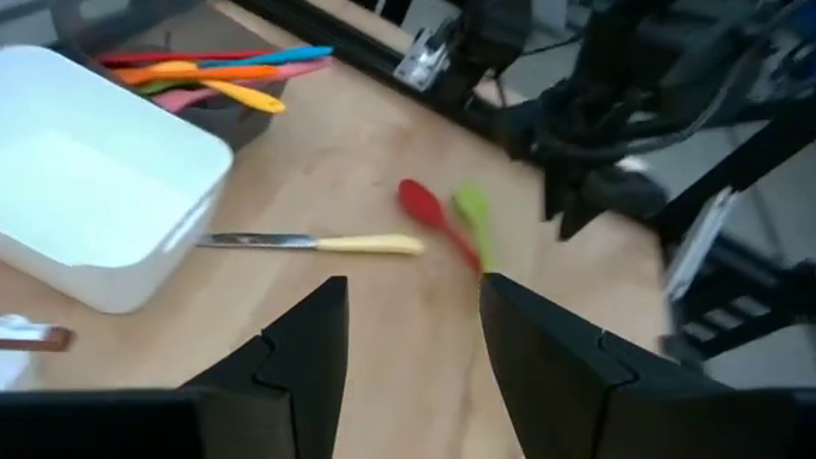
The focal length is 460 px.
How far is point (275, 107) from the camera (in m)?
0.368
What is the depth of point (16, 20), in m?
1.657
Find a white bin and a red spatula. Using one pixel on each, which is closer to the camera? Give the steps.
White bin: at (69, 178), depth ≈ 38.2 cm
Red spatula: at (423, 207), depth ≈ 49.5 cm
Compare the depths: 38.2 < 49.5
Answer: white bin
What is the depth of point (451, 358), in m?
0.400
